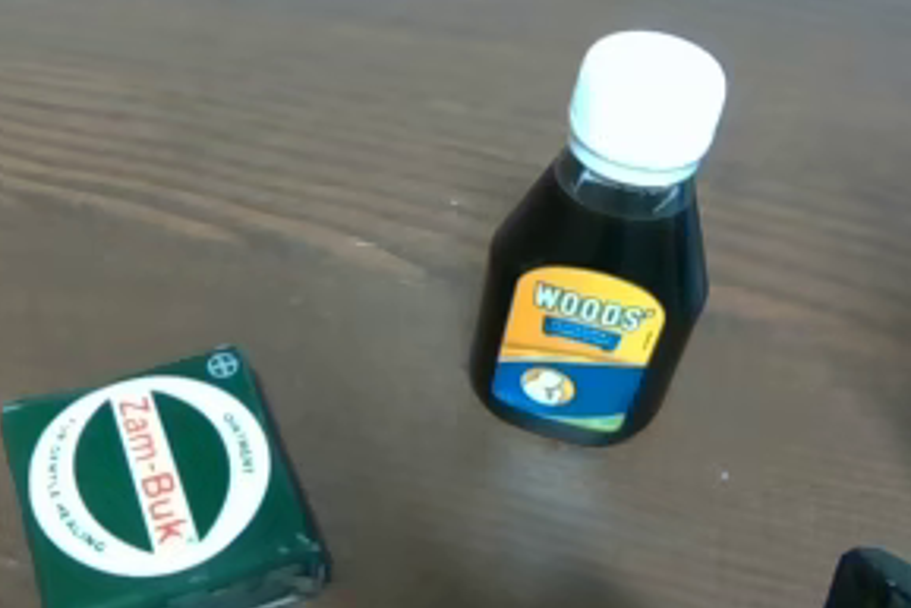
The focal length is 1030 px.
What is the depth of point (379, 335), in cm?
30.9
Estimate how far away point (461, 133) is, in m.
0.382
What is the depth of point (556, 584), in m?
0.251
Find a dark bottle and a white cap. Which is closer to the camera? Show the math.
Dark bottle: at (597, 253), depth ≈ 23.6 cm
White cap: at (654, 80), depth ≈ 21.5 cm
Depths: 21.5 < 23.6
Answer: white cap
